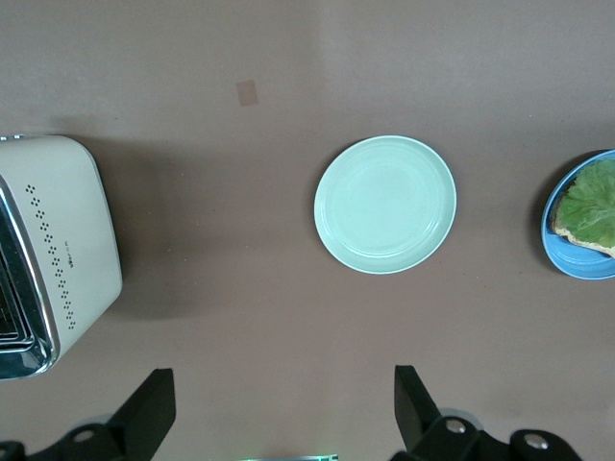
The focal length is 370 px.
Question: How big is the sideways gap from the hand to the toaster at (x=58, y=241), and which way (cm)?
Answer: 26.4 centimeters left

Question: How much more must the gripper move forward for its fingers to be level with the toaster at (x=58, y=241) (cm)?
Answer: 24.0 centimeters

Question: Q: Based on the wrist camera image, which vertical direction must the end effector shift to point directly at the toaster at (x=58, y=241)?
Answer: up

